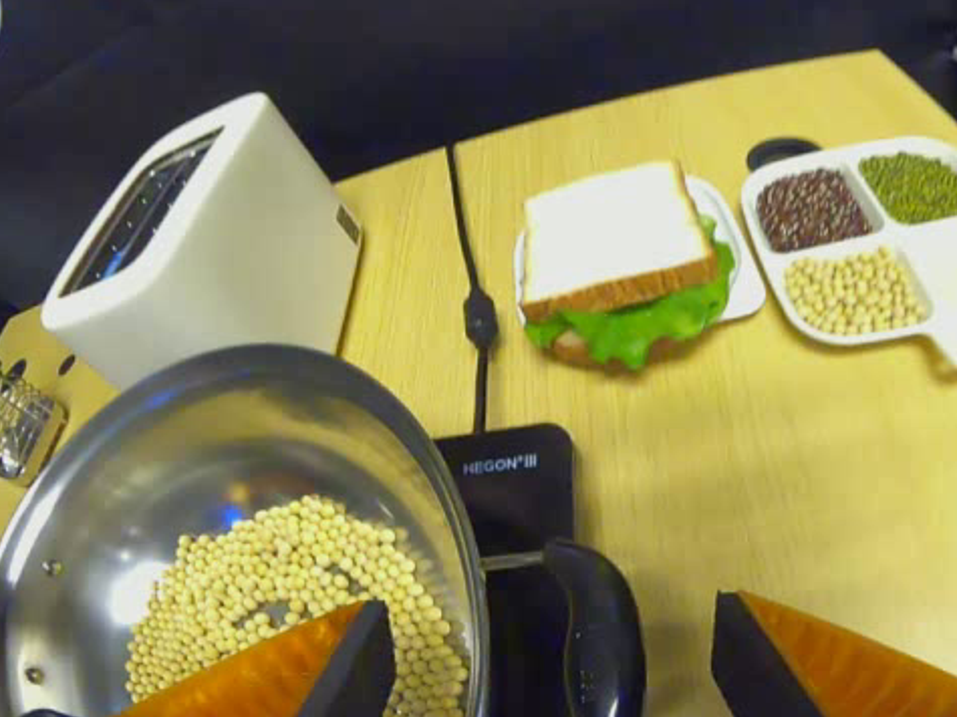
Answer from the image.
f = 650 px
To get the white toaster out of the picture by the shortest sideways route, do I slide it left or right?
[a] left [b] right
a
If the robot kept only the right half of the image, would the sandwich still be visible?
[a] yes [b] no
a
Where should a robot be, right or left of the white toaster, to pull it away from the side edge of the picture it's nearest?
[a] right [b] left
a
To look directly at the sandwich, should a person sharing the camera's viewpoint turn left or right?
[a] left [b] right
b
